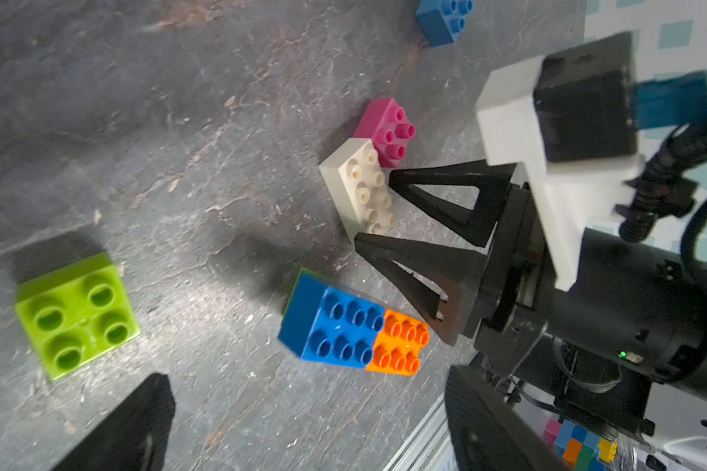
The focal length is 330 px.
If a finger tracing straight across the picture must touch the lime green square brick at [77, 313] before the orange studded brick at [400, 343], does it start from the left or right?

Left.

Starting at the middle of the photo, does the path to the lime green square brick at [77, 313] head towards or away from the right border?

Away from.

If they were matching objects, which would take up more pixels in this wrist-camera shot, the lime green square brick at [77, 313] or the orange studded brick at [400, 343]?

The lime green square brick.

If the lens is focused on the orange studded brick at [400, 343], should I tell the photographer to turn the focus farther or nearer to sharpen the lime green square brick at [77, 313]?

Nearer.

